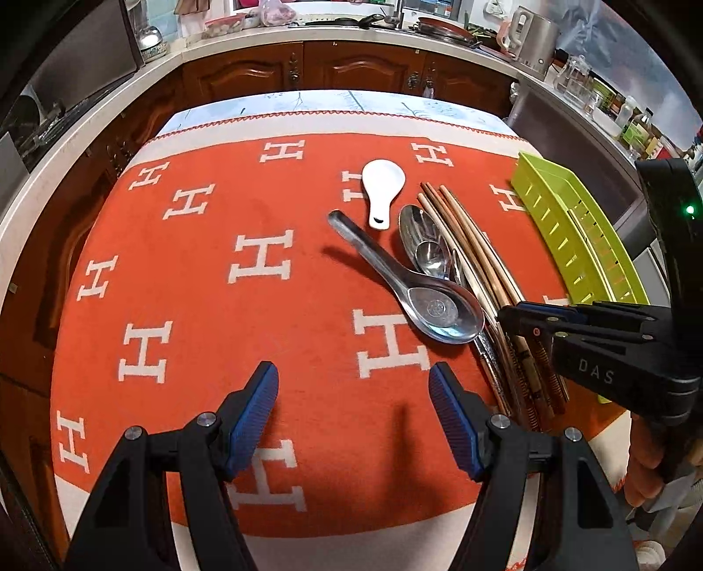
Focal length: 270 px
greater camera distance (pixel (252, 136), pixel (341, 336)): pixel (252, 136)
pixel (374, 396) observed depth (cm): 15.5
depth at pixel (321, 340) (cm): 16.8
